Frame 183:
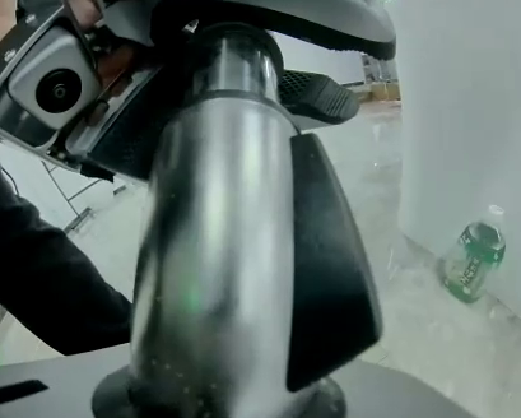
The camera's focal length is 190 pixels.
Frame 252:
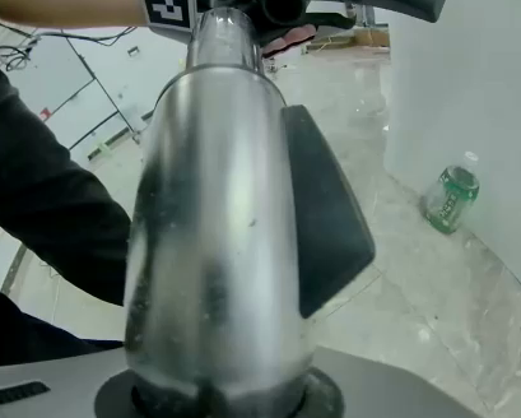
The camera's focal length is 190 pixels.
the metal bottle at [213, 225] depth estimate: 5.1 centimeters.
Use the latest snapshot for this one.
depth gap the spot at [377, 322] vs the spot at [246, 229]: 28.9 centimeters.
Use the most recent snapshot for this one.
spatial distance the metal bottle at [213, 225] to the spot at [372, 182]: 67.7 centimeters.
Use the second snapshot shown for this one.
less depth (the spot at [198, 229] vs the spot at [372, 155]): The spot at [198, 229].
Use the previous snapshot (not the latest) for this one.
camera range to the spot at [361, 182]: 86.7 centimeters.
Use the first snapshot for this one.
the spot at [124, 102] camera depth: 8.2 centimeters.
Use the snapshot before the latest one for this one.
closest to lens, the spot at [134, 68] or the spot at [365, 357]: The spot at [134, 68].
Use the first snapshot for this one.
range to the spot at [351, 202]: 75.2 centimeters.
